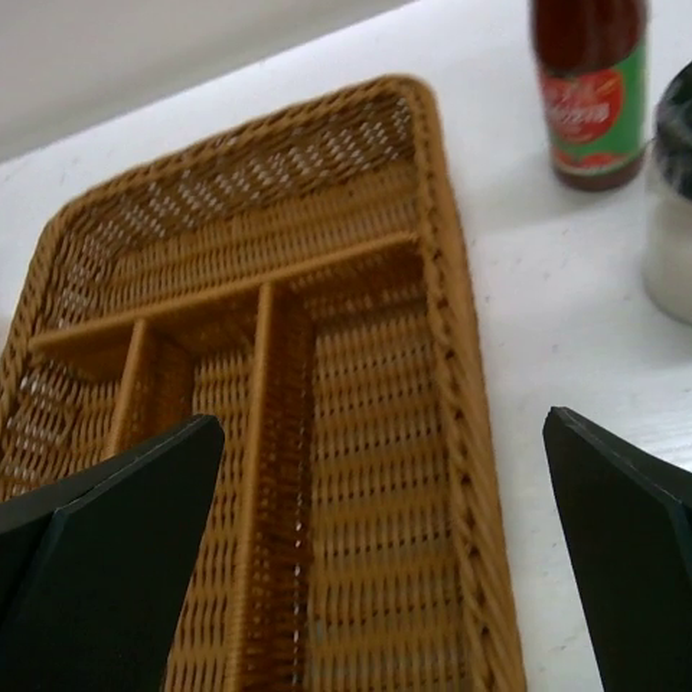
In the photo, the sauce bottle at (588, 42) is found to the right of the gripper.
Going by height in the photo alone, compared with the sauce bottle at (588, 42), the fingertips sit lower.
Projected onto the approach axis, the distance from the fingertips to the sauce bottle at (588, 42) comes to 17.6 cm.
